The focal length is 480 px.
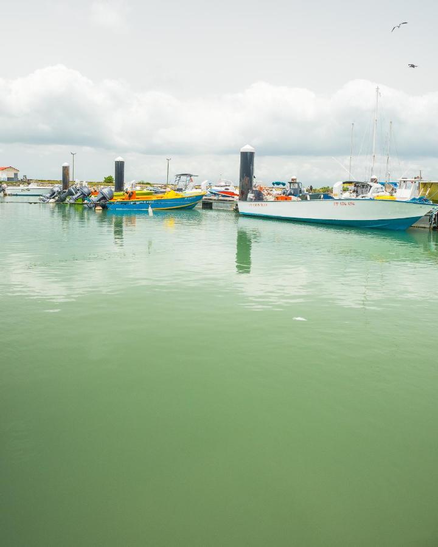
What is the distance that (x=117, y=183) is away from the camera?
52125 millimetres

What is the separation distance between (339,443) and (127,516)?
195 cm

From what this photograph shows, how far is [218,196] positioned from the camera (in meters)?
52.2

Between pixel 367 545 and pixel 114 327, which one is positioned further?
pixel 114 327

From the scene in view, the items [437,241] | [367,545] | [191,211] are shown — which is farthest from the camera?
[191,211]

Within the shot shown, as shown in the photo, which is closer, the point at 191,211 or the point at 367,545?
the point at 367,545

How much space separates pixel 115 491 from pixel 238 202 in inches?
1378

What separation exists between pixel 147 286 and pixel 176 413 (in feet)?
19.3

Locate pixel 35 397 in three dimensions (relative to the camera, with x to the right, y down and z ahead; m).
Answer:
(-1.90, 1.28, 4.93)

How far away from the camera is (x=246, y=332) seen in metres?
7.21

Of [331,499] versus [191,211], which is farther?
[191,211]

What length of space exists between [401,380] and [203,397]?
7.87 ft

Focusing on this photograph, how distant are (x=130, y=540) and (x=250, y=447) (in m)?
1.36

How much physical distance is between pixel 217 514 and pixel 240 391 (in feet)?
6.41

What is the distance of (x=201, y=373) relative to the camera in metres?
5.64

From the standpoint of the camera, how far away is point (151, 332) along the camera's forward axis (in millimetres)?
7145

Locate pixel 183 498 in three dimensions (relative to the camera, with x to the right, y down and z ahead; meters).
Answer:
(-0.26, 1.62, 3.43)

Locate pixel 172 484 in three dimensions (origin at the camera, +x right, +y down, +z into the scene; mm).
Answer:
(-349, 1581, 3576)

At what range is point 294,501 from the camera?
11.3 ft

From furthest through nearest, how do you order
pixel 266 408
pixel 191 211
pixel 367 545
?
1. pixel 191 211
2. pixel 266 408
3. pixel 367 545

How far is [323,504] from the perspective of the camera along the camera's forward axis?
342 centimetres

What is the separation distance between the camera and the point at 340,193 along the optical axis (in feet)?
101

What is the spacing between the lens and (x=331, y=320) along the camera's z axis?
7977 mm
